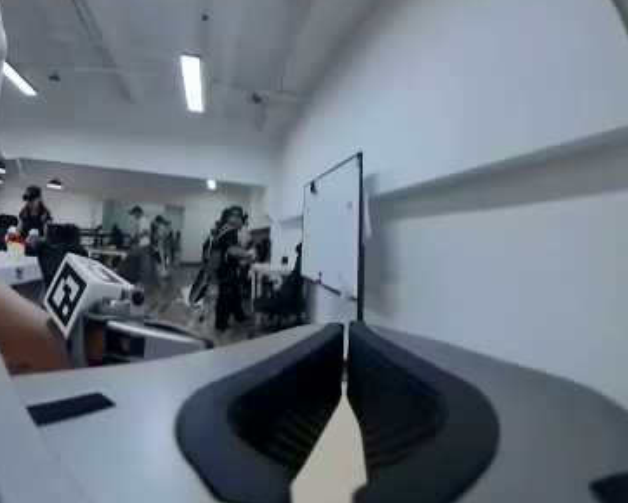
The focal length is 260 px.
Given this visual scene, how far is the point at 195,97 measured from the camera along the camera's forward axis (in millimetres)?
2908

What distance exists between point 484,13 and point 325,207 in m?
1.705

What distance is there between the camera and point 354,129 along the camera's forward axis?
1950 millimetres

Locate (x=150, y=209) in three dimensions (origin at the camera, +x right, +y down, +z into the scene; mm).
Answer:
(-3331, -745, 4877)

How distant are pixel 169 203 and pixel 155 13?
3.526m

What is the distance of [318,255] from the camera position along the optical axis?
2.232m

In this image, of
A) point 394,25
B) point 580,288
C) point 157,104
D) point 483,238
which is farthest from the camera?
point 157,104

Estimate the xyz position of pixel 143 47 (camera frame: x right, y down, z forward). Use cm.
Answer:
(-246.9, -263.2, 260.6)

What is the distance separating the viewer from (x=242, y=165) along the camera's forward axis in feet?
15.289

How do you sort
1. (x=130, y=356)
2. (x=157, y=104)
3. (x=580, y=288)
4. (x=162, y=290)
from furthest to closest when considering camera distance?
1. (x=162, y=290)
2. (x=157, y=104)
3. (x=580, y=288)
4. (x=130, y=356)

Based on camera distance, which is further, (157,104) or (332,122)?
(157,104)

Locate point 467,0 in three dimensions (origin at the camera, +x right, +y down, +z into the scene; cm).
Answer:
(74.0, -121.1, 77.3)

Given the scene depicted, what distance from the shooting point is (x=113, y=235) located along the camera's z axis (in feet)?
15.980

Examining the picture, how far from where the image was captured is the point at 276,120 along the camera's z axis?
13.259 feet

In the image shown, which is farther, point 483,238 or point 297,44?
point 297,44

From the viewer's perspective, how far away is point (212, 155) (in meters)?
4.491

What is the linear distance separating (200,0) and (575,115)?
3271 millimetres

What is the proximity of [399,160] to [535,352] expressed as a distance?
119.1cm

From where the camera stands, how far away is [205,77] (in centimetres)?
320.6

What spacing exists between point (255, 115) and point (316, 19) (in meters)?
2.755

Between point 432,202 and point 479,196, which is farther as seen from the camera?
point 432,202

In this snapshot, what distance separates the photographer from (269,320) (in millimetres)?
3394

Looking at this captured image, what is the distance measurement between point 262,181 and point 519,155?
4.540 metres
